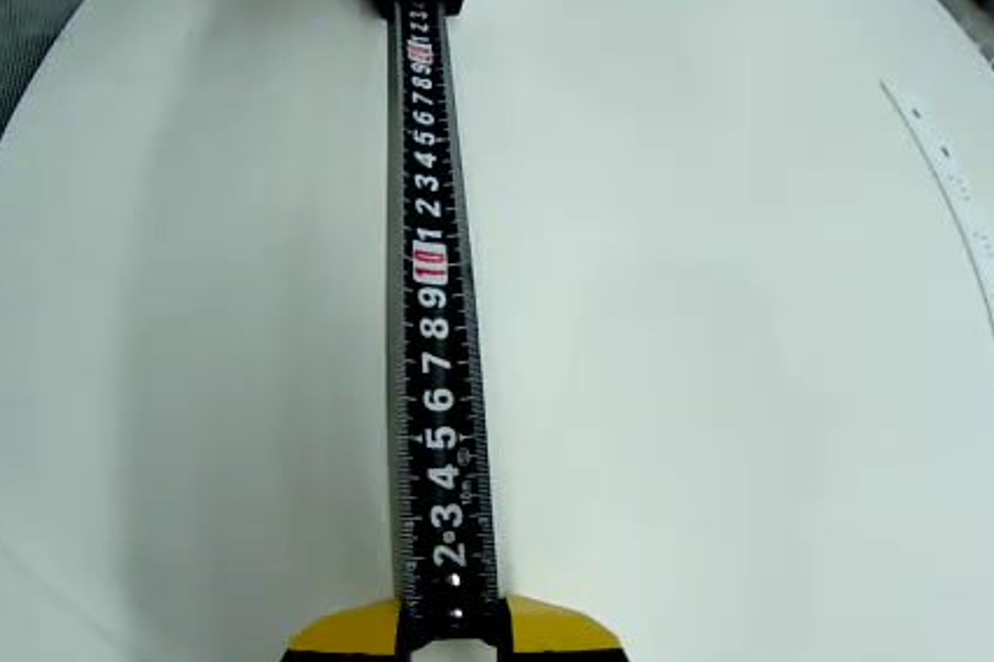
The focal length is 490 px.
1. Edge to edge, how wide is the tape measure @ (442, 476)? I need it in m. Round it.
0.02 m
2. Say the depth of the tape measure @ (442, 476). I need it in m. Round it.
0.12 m
